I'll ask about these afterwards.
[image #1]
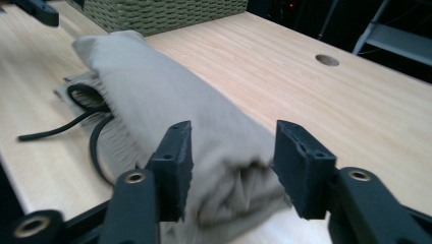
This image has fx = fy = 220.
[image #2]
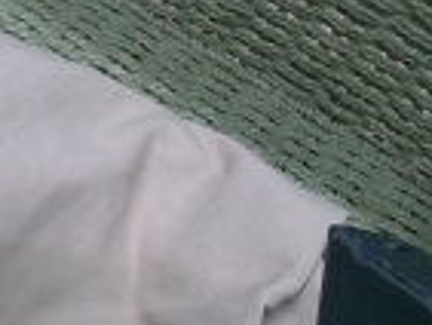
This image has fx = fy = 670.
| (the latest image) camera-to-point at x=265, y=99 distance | 14.2 inches |
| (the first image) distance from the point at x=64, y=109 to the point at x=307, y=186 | 11.5 inches |
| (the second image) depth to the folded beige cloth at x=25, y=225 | 7.6 inches |
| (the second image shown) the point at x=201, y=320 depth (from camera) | 7.8 inches |
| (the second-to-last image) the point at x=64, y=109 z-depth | 10.6 inches |
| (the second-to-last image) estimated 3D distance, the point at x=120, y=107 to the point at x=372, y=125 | 13.1 inches |
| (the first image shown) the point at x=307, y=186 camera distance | 2.9 inches |
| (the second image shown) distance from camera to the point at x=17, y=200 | 7.6 inches |
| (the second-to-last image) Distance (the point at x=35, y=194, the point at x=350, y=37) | 92.7 inches |
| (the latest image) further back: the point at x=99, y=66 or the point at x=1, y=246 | the point at x=99, y=66 |
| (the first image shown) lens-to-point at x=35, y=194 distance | 7.5 inches |
